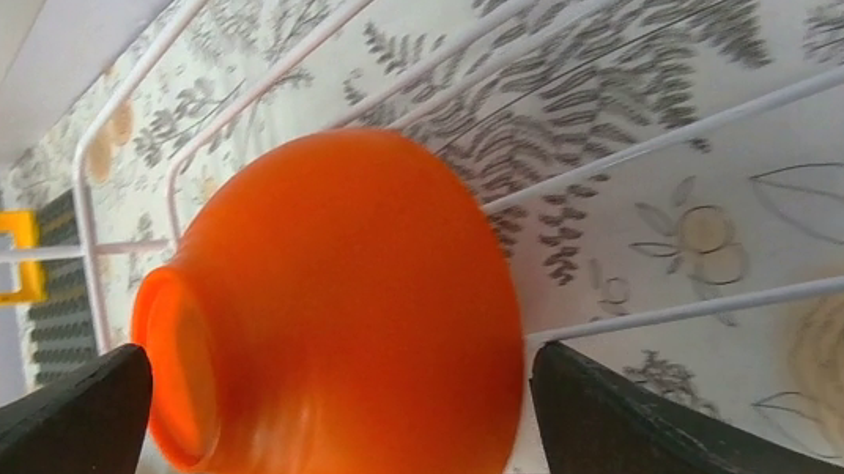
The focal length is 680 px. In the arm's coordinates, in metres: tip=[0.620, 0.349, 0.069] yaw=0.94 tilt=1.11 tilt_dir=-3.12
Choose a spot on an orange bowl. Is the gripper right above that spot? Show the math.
Orange bowl: at (326, 331)
Going straight down, the gripper lands at: (341, 359)
Gap right in the picture: about 0.006 m (measured parallel to the ground, though from here the point appears left of the landing spot)
Gap up in the picture: about 0.008 m
Picture right, in the arm's axes = (cos(yaw), sin(yaw)) = (cos(0.94), sin(0.94)) = (0.590, 0.808)
Picture up, in the arm's axes = (-sin(yaw), cos(yaw)) = (-0.808, 0.590)
Move = gap right * picture right + gap up * picture up = 0.006 * (0.590, 0.808) + 0.008 * (-0.808, 0.590) = (-0.003, 0.010) m
Target = tip + move = (0.620, 0.349) + (-0.003, 0.010) = (0.617, 0.359) m
Distance to move = sqrt((-0.003)^2 + 0.010^2) = 0.010 m
Lined up (within 0.02 m)? 0.010 < 0.02, so yes
